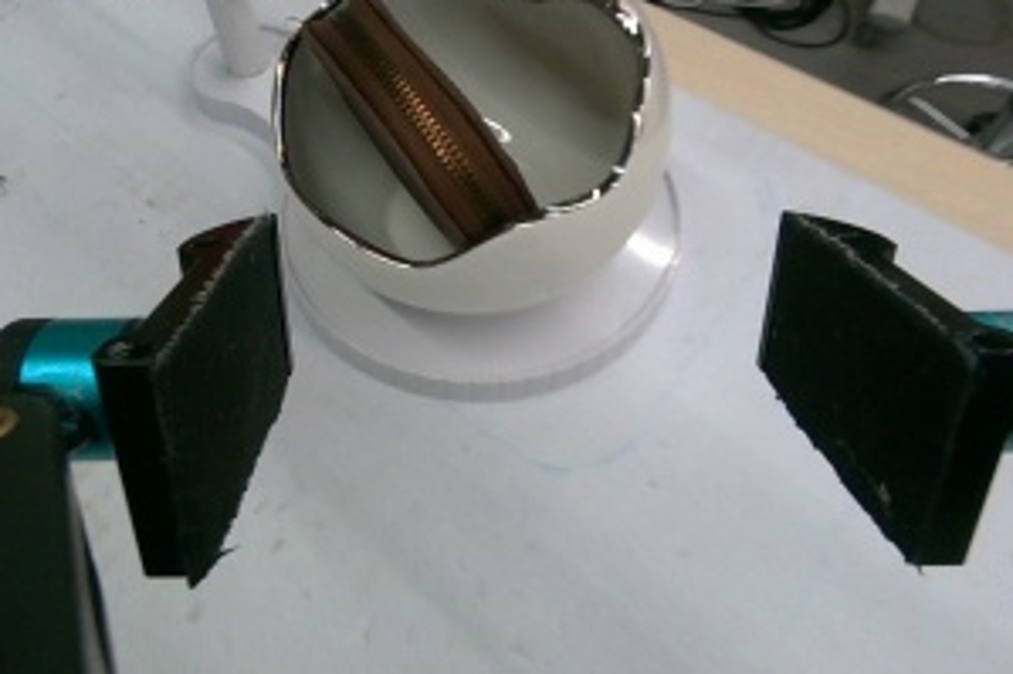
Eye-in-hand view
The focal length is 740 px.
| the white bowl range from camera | 24 centimetres |
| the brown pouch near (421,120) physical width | 3 centimetres |
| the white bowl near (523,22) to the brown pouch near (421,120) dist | 6 centimetres |
